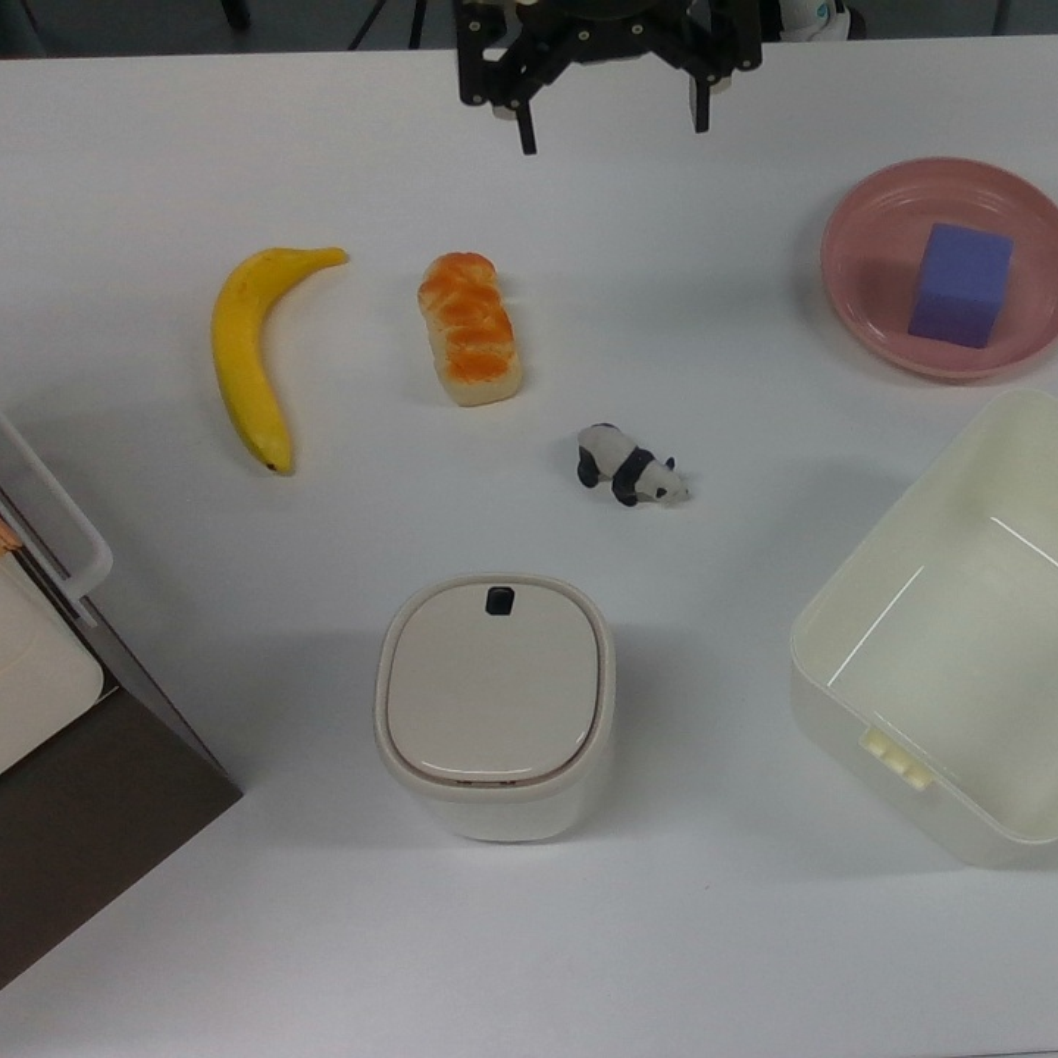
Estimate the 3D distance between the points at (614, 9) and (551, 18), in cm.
4.7
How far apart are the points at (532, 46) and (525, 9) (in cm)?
3.6
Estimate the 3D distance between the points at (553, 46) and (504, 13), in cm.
2.7
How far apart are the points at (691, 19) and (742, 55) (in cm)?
3.1
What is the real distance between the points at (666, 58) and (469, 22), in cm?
9.6
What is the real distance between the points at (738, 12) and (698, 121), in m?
0.081
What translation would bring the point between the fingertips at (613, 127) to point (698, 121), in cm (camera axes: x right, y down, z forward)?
4.6, -0.2, -0.4
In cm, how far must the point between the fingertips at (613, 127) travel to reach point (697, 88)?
5.5
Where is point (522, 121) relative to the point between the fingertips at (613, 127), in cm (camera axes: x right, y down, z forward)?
-4.4, 0.7, -3.3
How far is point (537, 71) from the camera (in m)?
0.627
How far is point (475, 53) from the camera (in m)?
0.616
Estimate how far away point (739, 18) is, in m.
0.626
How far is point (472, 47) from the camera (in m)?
0.612
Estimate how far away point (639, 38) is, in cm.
61.6
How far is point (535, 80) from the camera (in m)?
0.633
